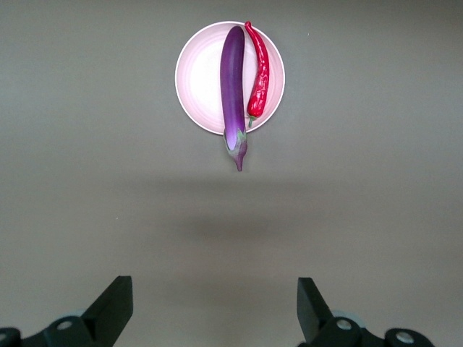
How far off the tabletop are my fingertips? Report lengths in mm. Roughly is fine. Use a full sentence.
The tool tip's height over the tabletop is 393 millimeters.

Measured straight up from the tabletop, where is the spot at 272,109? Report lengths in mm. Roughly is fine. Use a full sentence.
Relative to the tabletop, the height of the spot at 272,109 is 17 millimeters.

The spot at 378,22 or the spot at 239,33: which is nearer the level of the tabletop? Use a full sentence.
The one that's lower is the spot at 378,22.

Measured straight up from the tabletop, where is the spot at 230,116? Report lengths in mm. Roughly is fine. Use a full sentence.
Measured up from the tabletop, the spot at 230,116 is at 57 millimeters.

